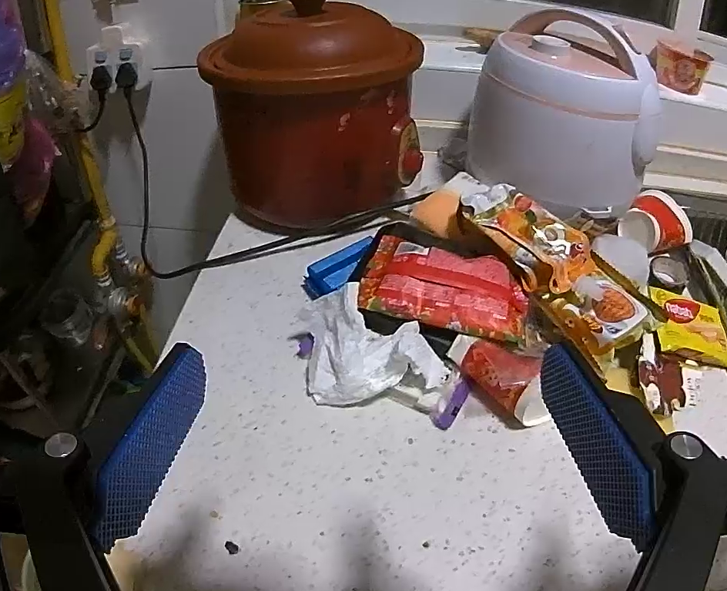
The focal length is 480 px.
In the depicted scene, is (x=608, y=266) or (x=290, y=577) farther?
(x=608, y=266)

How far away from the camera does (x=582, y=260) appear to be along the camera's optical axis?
1.239ft

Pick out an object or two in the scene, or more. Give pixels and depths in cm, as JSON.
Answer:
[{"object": "tabletop", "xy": [342, 511], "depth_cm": 29.4}, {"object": "brown crock pot", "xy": [311, 125], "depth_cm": 39.8}]

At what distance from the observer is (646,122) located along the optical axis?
0.37 m

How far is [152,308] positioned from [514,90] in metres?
0.81

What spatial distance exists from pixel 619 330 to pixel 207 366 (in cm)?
33.0

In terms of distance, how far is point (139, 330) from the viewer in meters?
0.89

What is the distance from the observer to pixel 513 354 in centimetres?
33.3

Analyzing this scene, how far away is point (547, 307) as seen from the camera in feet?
1.20

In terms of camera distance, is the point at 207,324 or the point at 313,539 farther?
the point at 207,324

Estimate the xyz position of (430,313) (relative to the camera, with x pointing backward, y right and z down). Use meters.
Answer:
(-0.358, 0.050, 0.014)

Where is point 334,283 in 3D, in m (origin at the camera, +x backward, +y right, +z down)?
(-0.412, -0.025, -0.010)

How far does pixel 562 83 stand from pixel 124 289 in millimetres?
775

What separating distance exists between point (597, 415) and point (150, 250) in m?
0.88

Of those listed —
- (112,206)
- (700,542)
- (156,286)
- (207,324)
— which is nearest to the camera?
(700,542)

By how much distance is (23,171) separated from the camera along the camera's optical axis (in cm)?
45.2

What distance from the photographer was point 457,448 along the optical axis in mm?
327

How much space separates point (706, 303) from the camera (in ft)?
1.38
